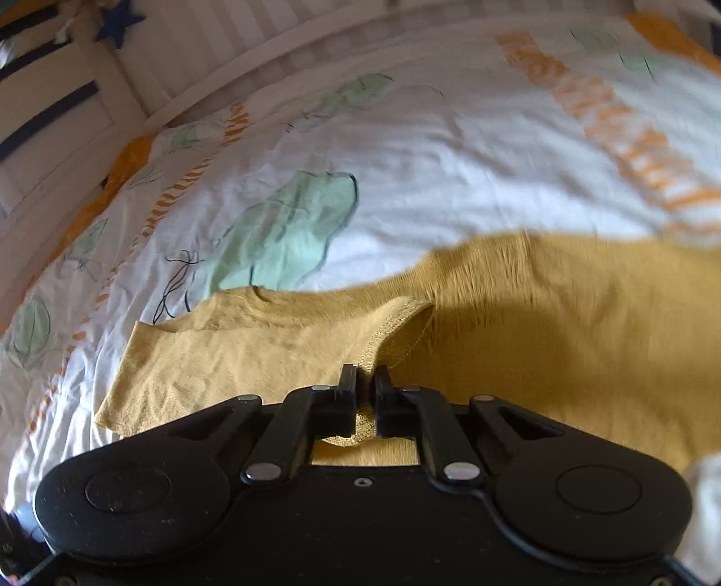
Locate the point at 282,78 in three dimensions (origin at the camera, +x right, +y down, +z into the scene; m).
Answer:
(-0.269, -0.715, 0.921)

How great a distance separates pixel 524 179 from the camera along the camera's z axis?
0.25 m

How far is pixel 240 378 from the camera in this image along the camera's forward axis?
0.758 ft

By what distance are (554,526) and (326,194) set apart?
0.38 m

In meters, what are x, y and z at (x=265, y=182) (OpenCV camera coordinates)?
(-0.161, -0.184, 0.513)

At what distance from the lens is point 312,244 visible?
1.022ft

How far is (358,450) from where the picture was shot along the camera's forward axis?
0.16 m

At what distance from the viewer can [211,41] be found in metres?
0.82

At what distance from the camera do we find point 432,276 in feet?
0.73

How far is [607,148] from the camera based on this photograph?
0.827 feet

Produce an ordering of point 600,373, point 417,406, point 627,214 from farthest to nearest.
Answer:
point 627,214
point 600,373
point 417,406

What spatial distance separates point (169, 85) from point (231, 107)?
344 millimetres

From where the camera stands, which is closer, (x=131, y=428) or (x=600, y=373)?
(x=600, y=373)

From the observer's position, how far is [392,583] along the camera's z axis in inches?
1.29

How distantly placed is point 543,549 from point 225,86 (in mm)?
1296

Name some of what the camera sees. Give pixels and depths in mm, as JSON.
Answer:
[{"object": "folded sleeve", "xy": [253, 356], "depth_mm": 240}]

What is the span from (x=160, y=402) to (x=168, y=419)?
28 millimetres

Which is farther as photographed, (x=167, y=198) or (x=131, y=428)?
(x=167, y=198)
